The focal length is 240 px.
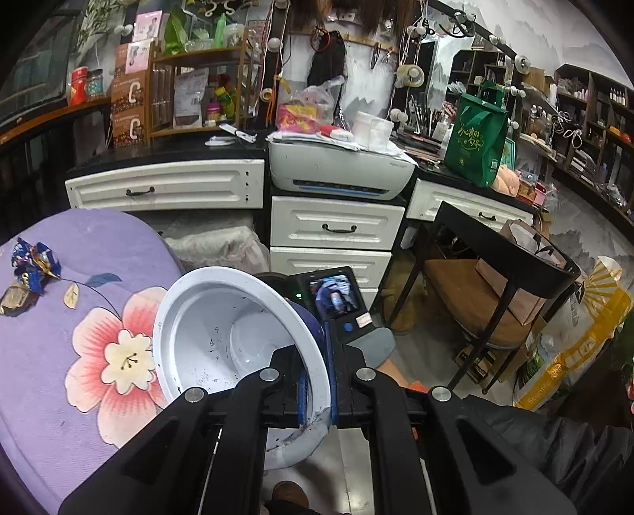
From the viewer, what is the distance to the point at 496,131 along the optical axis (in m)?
0.541

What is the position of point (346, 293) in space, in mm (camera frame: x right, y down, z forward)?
(32, 31, 269)

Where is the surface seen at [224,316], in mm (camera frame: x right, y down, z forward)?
(-50, 27, 121)

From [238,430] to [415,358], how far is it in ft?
3.681

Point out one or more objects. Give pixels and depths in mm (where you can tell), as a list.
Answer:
- flat brownish wrapper (14,297)
- purple flowered cloth (60,357)
- paper cup (234,349): 127 mm
- printer (341,170): 616 mm
- crumpled blue wrapper (34,264)

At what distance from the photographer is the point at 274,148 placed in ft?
1.856

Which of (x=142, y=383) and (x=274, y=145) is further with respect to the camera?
(x=274, y=145)

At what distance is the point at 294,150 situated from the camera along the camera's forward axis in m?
0.563

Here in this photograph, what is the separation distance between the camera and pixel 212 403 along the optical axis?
6.8 centimetres

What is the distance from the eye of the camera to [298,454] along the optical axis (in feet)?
0.235

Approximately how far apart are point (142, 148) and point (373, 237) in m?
0.871

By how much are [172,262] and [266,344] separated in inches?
7.93

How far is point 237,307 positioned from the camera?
4.76 inches

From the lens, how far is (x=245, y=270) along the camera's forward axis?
29.87 inches

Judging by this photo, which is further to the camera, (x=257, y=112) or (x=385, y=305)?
(x=385, y=305)

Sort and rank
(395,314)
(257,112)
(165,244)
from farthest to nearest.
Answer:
(395,314) → (257,112) → (165,244)

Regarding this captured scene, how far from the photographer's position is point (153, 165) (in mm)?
544

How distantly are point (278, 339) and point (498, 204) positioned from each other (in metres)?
1.054
